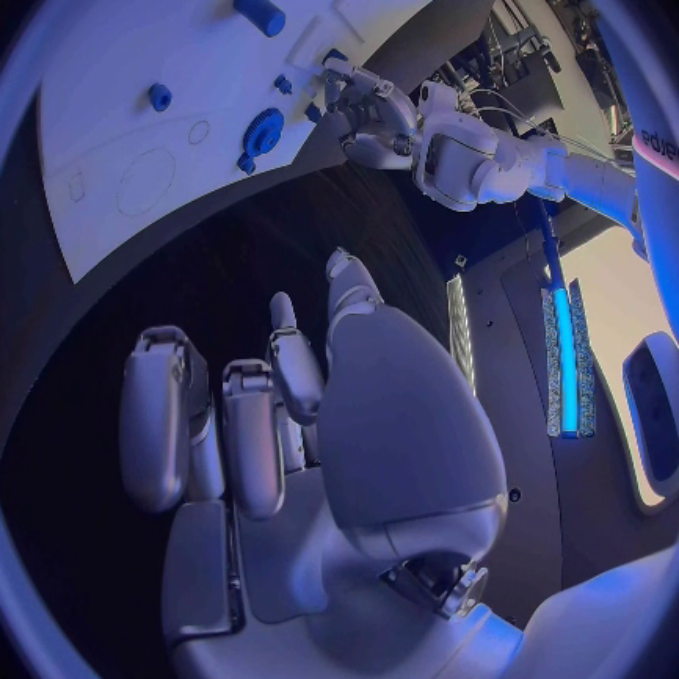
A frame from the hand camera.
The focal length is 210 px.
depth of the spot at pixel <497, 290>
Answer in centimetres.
approximately 181.9 centimetres

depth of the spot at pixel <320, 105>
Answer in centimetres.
approximately 26.9 centimetres

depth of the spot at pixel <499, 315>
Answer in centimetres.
approximately 166.8 centimetres

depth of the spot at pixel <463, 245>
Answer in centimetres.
approximately 216.9 centimetres

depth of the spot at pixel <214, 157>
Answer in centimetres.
approximately 19.2 centimetres

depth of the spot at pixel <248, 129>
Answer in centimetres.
approximately 19.9 centimetres

